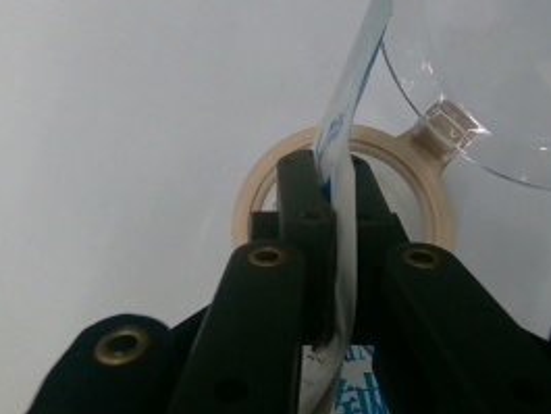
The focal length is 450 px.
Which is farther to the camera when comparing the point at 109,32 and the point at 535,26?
the point at 109,32

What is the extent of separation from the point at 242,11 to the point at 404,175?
0.565 ft

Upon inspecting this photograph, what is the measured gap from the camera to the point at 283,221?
0.09 metres

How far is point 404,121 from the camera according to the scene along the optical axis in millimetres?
260

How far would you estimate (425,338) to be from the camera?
63 millimetres

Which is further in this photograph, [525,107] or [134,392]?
[525,107]

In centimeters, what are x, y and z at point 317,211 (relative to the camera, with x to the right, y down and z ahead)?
(0.9, 0.1, 9.3)

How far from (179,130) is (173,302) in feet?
0.33

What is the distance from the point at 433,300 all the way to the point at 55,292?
25.5cm

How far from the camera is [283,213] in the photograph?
3.66 inches

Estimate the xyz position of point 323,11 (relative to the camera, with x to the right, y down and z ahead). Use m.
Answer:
(0.029, -0.119, 0.271)

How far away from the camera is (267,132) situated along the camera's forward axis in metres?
0.27

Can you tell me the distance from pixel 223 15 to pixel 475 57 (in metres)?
0.15

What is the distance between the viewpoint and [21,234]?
275 millimetres

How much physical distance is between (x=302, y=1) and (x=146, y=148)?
0.430 feet

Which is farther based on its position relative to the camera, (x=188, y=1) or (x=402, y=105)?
(x=188, y=1)

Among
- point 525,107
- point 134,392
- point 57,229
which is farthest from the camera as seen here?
point 57,229

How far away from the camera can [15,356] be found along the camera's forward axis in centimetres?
26.6

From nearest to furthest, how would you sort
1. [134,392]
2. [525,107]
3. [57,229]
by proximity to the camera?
[134,392] < [525,107] < [57,229]

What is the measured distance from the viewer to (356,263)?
8.6 centimetres

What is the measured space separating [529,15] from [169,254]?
0.25 m

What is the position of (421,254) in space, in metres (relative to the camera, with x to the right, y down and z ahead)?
(0.026, 0.009, 0.080)

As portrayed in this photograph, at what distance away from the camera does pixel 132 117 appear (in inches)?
10.89
